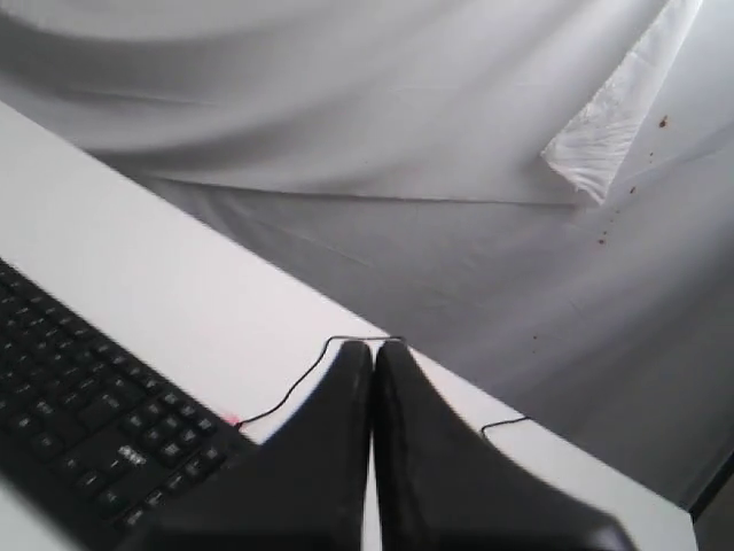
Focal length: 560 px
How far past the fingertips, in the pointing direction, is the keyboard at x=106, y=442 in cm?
24.8cm
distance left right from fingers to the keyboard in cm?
19.1cm to the left
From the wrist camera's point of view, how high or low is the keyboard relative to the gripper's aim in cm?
20.5cm down
